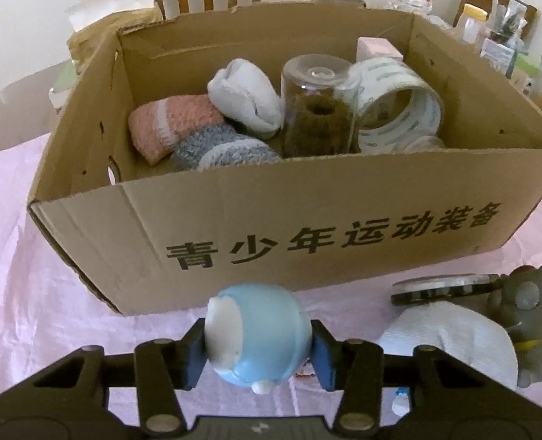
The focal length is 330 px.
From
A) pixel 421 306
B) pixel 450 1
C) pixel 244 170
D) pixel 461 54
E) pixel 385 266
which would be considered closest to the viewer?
pixel 244 170

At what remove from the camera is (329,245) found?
160mm

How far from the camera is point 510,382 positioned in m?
0.12

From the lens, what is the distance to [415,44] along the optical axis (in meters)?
0.28

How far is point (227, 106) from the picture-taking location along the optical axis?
9.50 inches

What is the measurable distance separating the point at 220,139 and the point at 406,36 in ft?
0.76

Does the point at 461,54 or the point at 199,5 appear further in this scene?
the point at 199,5

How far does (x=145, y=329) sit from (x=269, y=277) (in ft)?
0.27

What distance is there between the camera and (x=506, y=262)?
21.0cm

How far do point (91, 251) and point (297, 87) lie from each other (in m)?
0.15

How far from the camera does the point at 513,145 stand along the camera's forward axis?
188 millimetres

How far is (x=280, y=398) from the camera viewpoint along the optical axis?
0.514 feet

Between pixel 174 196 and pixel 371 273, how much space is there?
0.438ft

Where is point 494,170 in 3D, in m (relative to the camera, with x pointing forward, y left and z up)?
(0.135, -0.110, 0.027)

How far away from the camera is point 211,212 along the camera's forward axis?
0.12 metres

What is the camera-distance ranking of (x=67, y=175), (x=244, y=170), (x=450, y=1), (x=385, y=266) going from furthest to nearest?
(x=450, y=1) → (x=385, y=266) → (x=67, y=175) → (x=244, y=170)

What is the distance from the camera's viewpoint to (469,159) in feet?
0.41

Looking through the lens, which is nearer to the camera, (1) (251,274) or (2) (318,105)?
(1) (251,274)

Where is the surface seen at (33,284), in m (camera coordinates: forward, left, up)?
(0.193, 0.175, -0.044)

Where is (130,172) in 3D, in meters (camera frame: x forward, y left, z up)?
(0.251, 0.114, 0.041)

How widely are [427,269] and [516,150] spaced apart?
4.16 inches

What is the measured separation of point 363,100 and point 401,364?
0.18 m

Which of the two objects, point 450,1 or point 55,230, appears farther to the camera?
point 450,1
